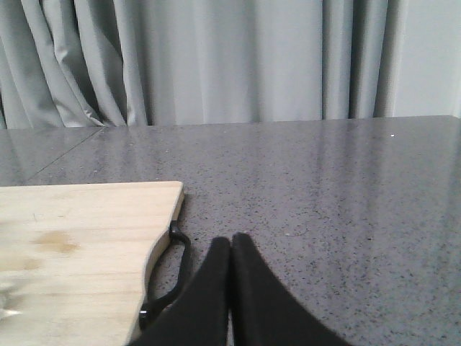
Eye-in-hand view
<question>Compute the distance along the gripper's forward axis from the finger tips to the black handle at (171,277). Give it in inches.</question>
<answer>approx. 4.7 in</answer>
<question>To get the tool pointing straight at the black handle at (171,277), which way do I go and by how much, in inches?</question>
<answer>1.8 in left; 4.0 in down</answer>
